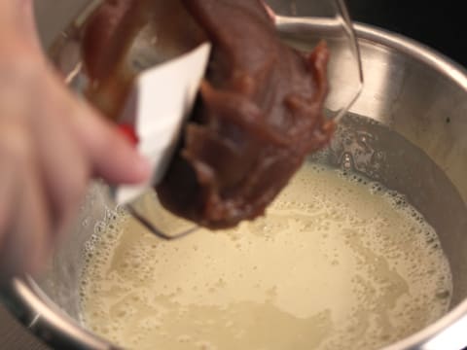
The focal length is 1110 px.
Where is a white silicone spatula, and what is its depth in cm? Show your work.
Pixel: (161, 113)
Opposite edges: (123, 204), (200, 45)
Apparent span = √((200 - 123)² + (204 - 45)²) = 177 px
Physical span ≈ 8.5 cm
Distance from the camera = focal length × physical span / apparent span = 1110 × 8.5 / 177 = 53.3 cm
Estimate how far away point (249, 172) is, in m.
0.555
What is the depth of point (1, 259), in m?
0.473
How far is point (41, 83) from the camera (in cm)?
44.0
